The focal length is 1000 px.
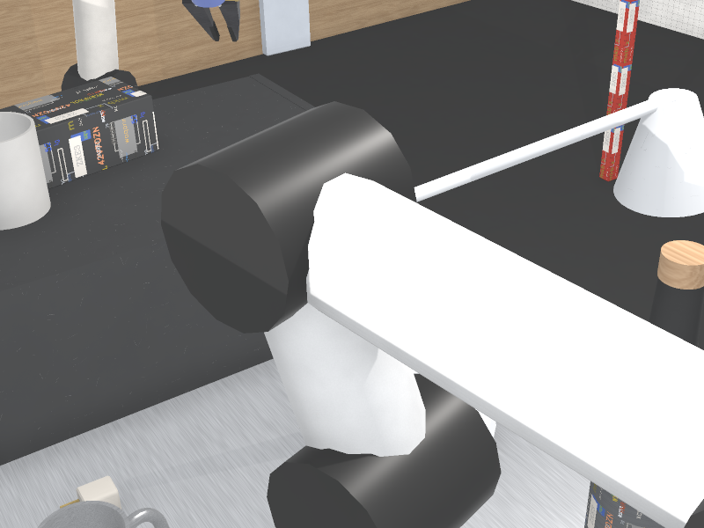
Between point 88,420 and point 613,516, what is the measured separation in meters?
0.492

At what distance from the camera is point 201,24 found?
4.996ft

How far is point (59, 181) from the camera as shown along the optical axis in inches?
39.06

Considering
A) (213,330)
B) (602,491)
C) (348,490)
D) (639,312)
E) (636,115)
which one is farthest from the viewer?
(639,312)

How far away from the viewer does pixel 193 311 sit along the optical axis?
0.948 meters

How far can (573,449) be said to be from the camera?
44.7 centimetres

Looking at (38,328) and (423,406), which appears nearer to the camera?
(423,406)

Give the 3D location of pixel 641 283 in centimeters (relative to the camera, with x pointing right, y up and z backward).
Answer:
(72.7, -5.0, -251.6)

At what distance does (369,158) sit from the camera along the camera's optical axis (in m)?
0.561

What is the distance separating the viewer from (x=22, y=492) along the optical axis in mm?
872

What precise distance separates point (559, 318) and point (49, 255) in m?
0.554

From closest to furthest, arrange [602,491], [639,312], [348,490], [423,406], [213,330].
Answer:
[348,490] < [423,406] < [602,491] < [213,330] < [639,312]

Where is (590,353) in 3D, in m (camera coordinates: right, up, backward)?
(0.105, -0.039, -0.442)

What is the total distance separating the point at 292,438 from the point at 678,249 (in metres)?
0.437

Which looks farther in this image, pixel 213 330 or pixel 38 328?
pixel 213 330

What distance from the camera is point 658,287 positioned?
61.8 cm

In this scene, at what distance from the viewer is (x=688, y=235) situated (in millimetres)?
2718

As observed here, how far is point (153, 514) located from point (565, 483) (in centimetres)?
35.7

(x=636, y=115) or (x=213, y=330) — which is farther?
(x=213, y=330)

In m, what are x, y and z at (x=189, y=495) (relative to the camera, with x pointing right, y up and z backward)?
(-0.140, -0.199, -0.864)

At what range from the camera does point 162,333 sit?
93.9 centimetres

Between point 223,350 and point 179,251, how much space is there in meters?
0.427

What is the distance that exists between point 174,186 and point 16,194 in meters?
0.415
